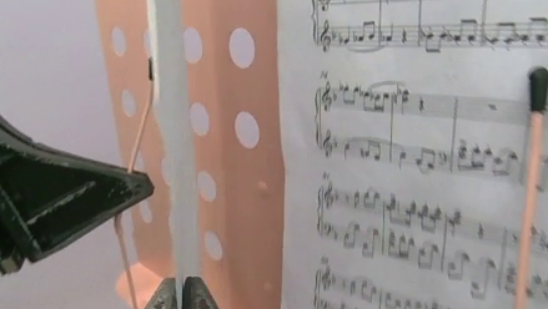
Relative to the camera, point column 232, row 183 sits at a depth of 35 centimeters.
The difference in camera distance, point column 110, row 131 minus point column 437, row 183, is 53 centimeters.
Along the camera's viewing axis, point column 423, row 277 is 26 centimeters out.
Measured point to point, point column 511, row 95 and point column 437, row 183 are 5 centimeters apart.
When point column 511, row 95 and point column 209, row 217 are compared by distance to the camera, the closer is point column 511, row 95.
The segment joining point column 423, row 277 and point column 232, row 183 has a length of 14 centimeters.
